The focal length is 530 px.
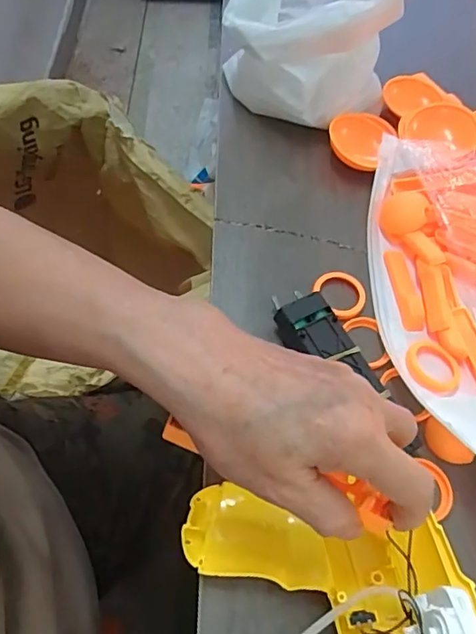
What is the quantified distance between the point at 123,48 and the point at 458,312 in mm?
1543

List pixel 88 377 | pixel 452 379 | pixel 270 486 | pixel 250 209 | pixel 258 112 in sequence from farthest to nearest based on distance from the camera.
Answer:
pixel 88 377 > pixel 258 112 > pixel 250 209 > pixel 452 379 > pixel 270 486

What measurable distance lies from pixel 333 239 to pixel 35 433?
0.288 meters

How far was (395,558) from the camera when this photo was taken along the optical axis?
276 millimetres

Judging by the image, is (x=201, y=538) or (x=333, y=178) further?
(x=333, y=178)

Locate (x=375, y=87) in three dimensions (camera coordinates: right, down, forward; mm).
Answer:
(112, -188, 437)

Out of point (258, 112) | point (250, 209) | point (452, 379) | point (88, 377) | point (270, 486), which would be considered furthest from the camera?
point (88, 377)

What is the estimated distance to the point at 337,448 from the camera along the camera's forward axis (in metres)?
0.210

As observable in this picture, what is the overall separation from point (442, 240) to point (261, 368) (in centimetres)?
21.9

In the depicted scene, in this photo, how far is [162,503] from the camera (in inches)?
19.26

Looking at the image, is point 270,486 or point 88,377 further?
point 88,377

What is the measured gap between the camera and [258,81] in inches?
16.45

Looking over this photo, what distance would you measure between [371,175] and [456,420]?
0.200m

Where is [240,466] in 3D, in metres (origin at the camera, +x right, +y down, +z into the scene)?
(0.001, 0.060, 0.217)

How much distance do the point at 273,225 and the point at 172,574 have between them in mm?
328

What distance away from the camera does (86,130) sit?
71.5 centimetres

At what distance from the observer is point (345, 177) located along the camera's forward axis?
420 mm

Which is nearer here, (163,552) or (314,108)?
(314,108)

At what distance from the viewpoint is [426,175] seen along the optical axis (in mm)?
409

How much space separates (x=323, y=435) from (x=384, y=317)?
0.171 metres

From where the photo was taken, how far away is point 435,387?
33.6 centimetres

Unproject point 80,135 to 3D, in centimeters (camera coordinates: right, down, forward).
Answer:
(-21.8, -25.2, 71.9)

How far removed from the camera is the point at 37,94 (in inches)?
25.15
